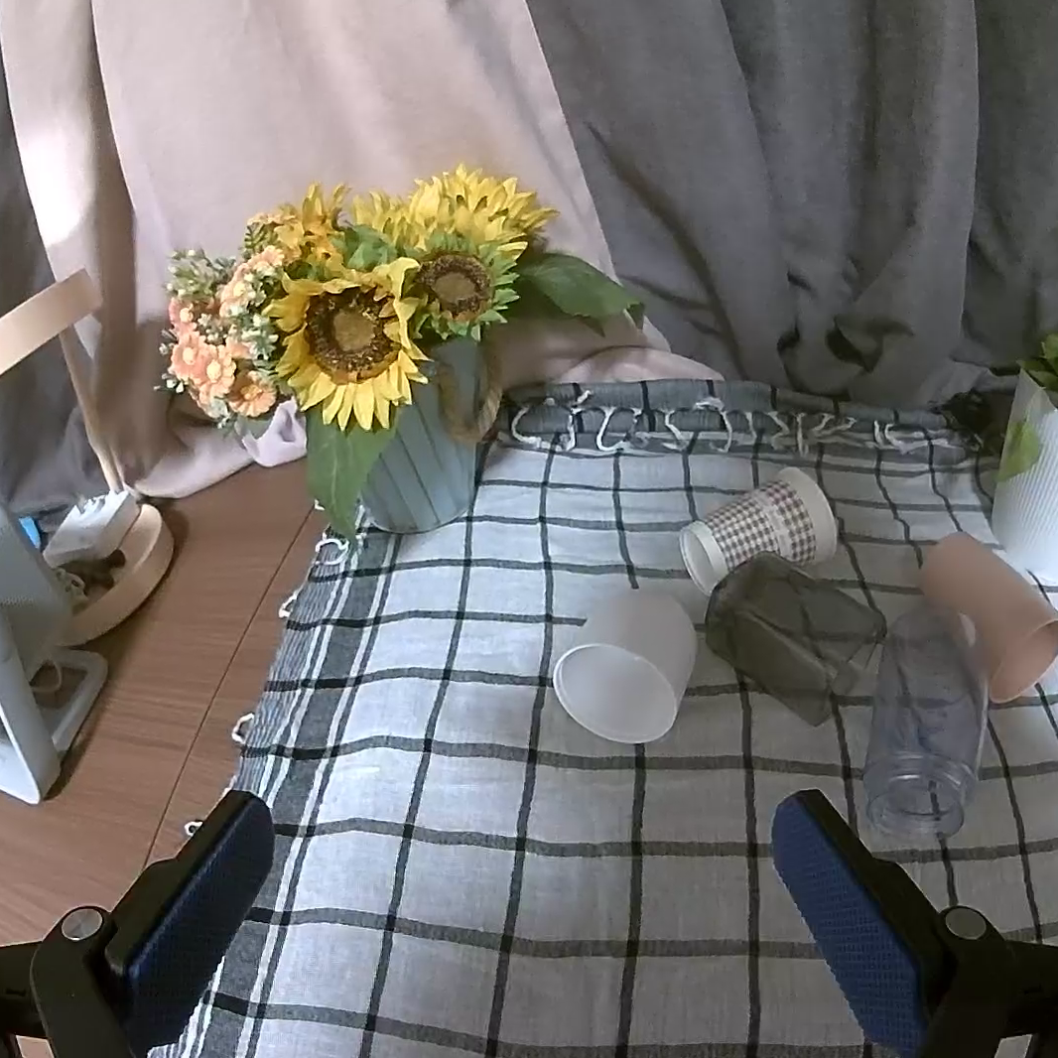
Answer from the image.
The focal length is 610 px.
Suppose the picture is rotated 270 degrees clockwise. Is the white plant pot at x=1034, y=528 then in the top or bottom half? top
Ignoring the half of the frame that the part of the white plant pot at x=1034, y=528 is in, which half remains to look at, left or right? left
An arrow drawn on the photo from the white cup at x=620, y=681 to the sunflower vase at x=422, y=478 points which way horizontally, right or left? left
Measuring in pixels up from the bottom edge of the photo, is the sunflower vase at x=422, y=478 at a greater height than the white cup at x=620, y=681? yes
